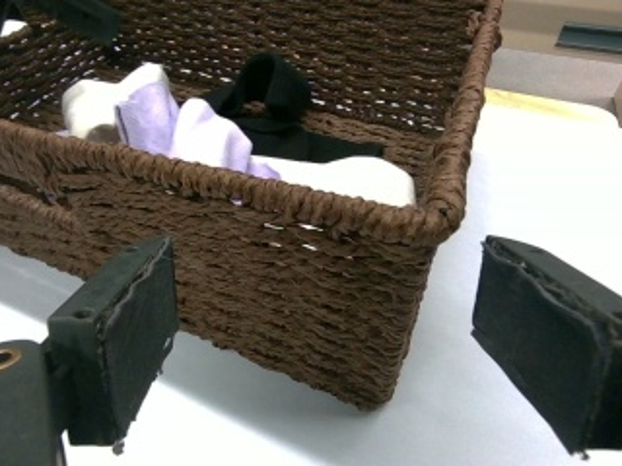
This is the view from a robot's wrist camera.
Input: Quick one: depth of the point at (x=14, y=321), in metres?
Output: 0.224 metres
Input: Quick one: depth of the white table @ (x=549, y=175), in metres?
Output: 0.330 metres
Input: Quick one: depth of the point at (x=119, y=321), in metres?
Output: 0.068 metres
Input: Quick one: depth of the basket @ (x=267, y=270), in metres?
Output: 0.154 metres
